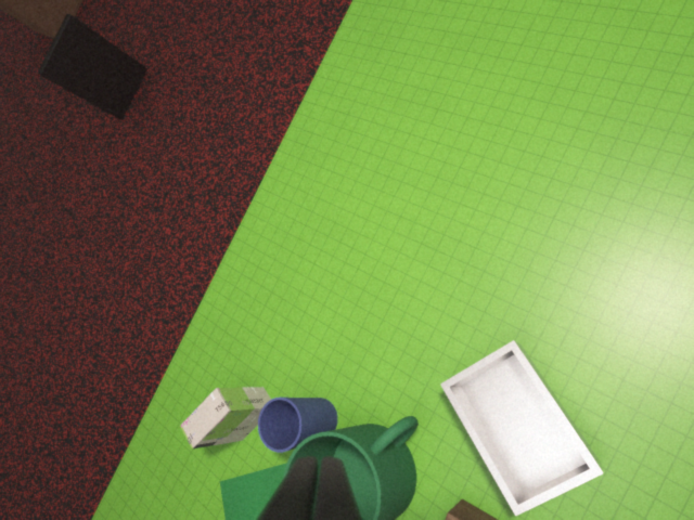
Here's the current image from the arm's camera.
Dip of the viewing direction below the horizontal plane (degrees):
61 deg
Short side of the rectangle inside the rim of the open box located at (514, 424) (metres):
0.060 m
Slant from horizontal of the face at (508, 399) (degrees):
0 deg
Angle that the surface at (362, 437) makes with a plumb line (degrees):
0 deg
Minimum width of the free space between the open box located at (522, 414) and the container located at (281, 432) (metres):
0.124 m
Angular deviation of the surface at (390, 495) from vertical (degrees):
0 deg
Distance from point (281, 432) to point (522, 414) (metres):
0.224 m
